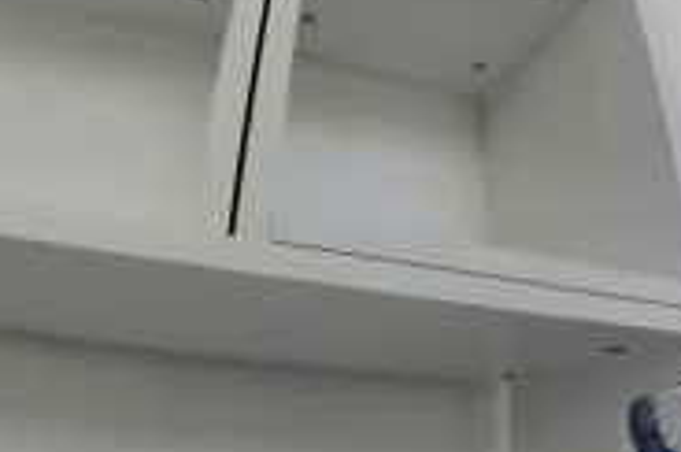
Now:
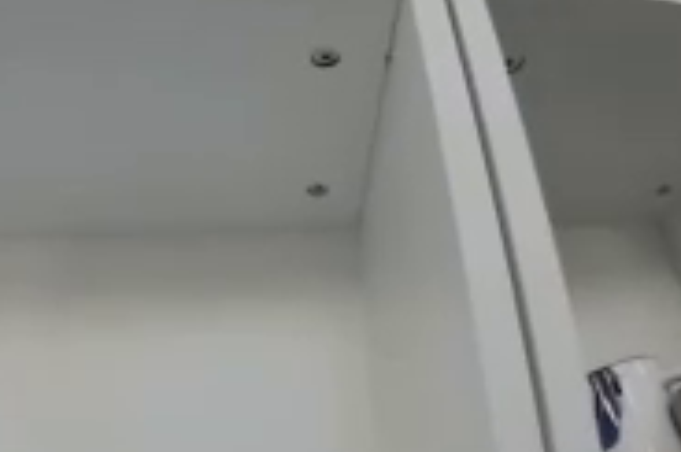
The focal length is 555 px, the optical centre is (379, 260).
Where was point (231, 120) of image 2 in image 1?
out of view
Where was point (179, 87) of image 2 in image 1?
out of view
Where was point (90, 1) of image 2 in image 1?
out of view
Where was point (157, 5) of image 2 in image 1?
out of view
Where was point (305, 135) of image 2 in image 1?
out of view
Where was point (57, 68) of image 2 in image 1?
out of view
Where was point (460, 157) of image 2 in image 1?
out of view
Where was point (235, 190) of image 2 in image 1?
out of view
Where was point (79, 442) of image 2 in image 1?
out of view
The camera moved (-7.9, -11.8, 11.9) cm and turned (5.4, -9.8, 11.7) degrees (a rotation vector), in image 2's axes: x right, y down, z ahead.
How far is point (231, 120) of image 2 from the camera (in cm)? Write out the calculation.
Same point in image 1: out of view, so can't triangulate
Depth by eye ≈ 32.4 cm
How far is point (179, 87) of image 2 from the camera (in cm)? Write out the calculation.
Same point in image 1: out of view, so can't triangulate
Depth by eye ≈ 29.4 cm
